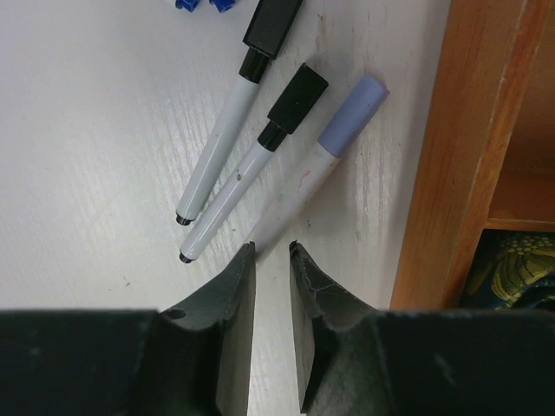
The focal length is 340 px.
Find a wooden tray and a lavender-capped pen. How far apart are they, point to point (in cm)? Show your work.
Wooden tray: pixel (442, 147), depth: about 11.5 cm
Lavender-capped pen: pixel (333, 143), depth: about 13.5 cm
Gap in the image plane: about 3.5 cm
Depth gap = 13.5 - 11.5 = 2.0 cm
Distance = sqrt(gap in the image plane^2 + depth gap^2) = sqrt(3.5^2 + 2.0^2) = 4.0 cm
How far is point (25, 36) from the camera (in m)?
0.136
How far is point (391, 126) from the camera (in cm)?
13.7
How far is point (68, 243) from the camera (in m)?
0.177
